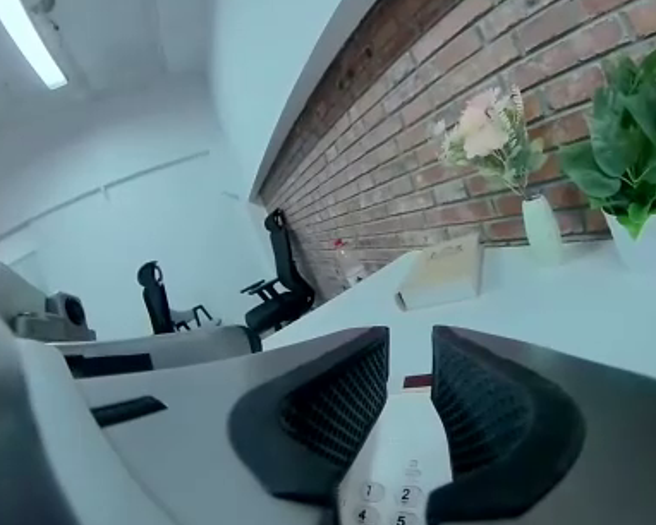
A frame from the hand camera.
The spot at 529,129 appears at a camera distance of 0.317 meters.
The distance from the camera to the spot at 553,69 comes out to 0.224 meters.
The spot at 445,4 appears at a camera distance of 0.312 meters.
In this image, the depth of the spot at 576,247 is roughly 0.316 meters.
The spot at 596,19 is at a depth of 0.122 meters.
Of the spot at 567,168 and the spot at 198,62, the more distant from the viewpoint is the spot at 198,62.
